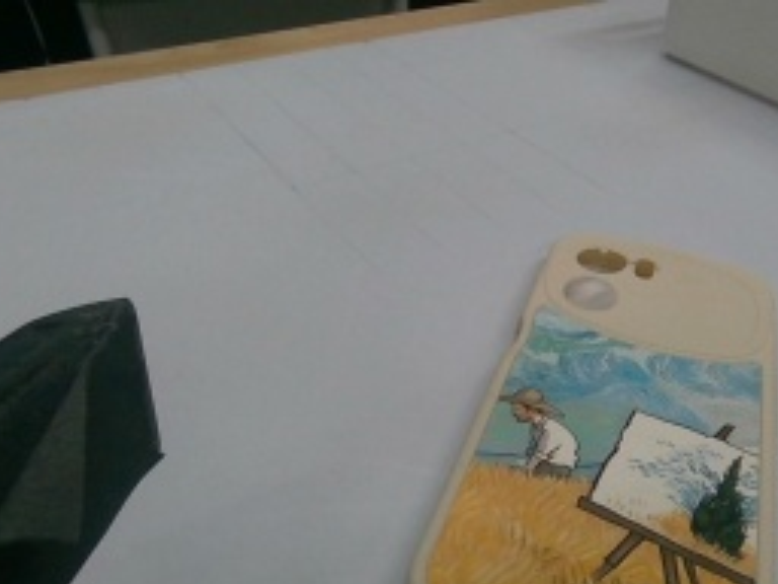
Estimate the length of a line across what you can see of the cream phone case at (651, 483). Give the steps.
True span ≈ 8.1 cm
Opposite edges: (476, 420), (773, 528)
Apparent span = sqrt((773 - 476)^2 + (528 - 420)^2) = 316 px
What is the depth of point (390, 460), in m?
0.19
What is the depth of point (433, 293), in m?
0.24
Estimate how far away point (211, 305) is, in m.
0.23
